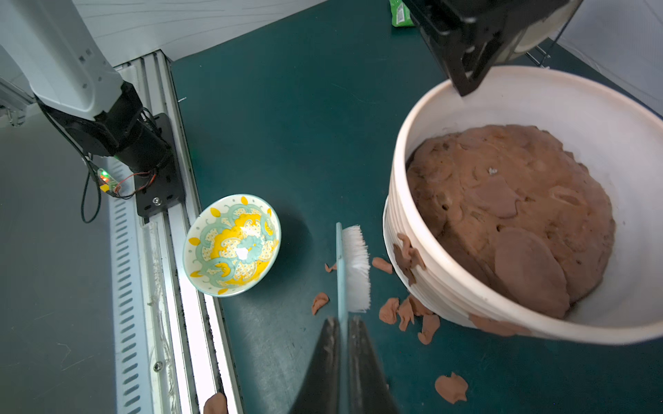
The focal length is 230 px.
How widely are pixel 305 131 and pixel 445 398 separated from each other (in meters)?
0.41

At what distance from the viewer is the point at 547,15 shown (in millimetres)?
133

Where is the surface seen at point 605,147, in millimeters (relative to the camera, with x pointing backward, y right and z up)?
(-211, 247, 47)

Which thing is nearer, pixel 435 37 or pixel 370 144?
pixel 435 37

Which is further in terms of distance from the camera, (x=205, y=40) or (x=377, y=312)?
(x=205, y=40)

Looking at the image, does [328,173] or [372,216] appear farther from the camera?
[328,173]

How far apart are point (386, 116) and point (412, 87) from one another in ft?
0.28

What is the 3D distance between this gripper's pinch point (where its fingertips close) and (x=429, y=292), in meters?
0.12

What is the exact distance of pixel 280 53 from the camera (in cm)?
53.3

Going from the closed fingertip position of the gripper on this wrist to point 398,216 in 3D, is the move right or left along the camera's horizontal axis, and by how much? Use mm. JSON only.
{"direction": "right", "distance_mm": 49}

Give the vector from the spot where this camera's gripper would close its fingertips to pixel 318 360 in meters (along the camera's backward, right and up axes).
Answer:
(0.024, -0.006, 0.006)

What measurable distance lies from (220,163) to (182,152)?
0.257 feet

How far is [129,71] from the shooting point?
1.736 feet

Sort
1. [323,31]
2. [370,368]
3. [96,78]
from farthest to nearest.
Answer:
[323,31] > [96,78] > [370,368]

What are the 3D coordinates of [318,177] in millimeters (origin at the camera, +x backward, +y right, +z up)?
(-386, -27, 41)

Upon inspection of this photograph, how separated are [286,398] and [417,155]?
29.3 cm

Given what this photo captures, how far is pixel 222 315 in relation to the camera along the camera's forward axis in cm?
31.0

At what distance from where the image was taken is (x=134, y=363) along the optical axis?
292 mm

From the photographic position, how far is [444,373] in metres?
0.26

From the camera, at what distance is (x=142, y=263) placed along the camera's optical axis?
34.6 cm

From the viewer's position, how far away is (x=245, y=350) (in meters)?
0.29

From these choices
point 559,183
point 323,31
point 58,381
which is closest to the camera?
point 559,183

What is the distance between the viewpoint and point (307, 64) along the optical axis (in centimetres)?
50.8

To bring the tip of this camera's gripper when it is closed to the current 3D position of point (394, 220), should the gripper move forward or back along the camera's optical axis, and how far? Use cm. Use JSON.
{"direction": "forward", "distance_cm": 10.2}

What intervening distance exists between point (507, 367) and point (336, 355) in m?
0.30

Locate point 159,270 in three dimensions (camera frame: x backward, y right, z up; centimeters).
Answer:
(-33.9, -25.6, -9.2)

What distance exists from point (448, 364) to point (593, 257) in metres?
0.17
